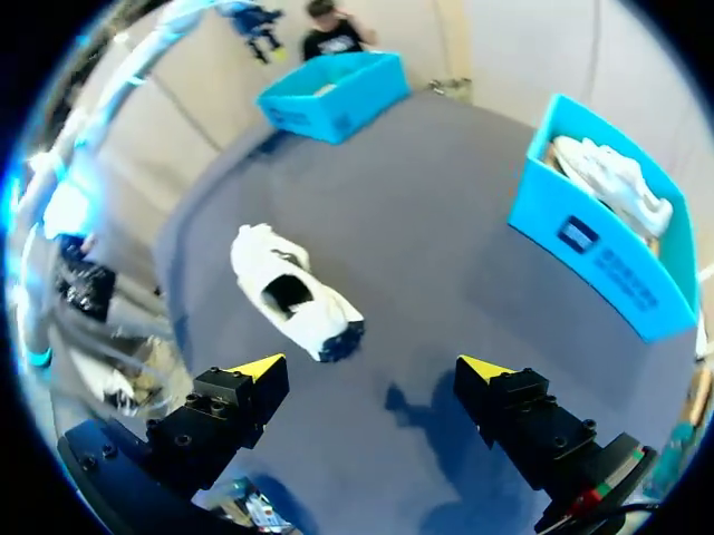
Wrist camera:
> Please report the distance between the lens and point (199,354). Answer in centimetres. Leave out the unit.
38.8
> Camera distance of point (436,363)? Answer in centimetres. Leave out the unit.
28.6
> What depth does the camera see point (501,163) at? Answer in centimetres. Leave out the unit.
37.3
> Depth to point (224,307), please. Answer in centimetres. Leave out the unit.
41.1
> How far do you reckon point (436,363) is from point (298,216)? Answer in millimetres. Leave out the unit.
365
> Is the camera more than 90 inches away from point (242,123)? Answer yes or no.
No
